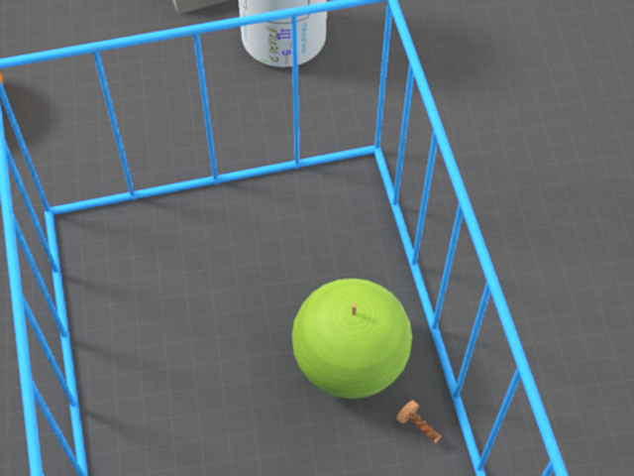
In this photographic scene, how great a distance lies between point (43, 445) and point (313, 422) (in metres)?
0.159

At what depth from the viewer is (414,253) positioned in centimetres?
68.8

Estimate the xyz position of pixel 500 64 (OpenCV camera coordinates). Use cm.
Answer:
(13.1, -12.4, 79.0)

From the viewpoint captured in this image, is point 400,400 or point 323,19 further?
point 323,19

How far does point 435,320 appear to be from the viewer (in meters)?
0.668

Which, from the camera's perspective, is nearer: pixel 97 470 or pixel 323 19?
pixel 97 470

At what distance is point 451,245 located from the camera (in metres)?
0.590

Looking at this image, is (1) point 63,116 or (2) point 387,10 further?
(1) point 63,116

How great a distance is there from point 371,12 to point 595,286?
0.265 m

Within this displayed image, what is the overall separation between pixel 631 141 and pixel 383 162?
0.172m

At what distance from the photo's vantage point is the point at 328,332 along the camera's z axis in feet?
2.021

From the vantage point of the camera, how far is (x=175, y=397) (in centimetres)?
66.1

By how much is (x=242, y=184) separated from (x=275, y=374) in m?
0.139

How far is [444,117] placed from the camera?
766 millimetres

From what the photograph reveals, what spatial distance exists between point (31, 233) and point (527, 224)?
0.323 m

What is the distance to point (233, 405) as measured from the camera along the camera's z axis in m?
0.659

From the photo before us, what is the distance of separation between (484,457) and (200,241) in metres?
0.230

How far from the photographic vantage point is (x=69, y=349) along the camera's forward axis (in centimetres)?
67.1

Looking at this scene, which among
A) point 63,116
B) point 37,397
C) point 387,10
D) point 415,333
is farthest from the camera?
point 63,116

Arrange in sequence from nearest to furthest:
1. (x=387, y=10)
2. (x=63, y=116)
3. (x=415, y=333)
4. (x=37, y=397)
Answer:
1. (x=37, y=397)
2. (x=387, y=10)
3. (x=415, y=333)
4. (x=63, y=116)

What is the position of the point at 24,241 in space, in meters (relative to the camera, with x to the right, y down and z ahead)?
(-0.152, 0.002, 0.575)

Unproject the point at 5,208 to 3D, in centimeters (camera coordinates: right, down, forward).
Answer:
(-15.4, -1.4, 54.5)

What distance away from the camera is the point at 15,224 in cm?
55.9
